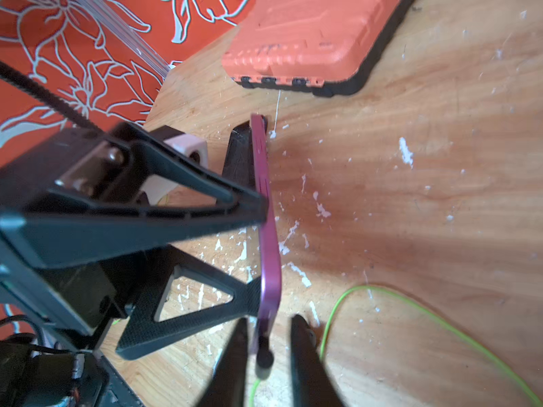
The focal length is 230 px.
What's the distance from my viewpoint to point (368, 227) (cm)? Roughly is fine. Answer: 20 cm
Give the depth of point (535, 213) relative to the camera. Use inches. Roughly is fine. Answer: 6 in
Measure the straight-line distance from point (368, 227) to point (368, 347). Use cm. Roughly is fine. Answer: 9 cm
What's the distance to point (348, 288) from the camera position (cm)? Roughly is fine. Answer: 19 cm
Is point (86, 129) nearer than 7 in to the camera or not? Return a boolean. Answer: true
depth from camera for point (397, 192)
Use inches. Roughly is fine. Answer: 8 in
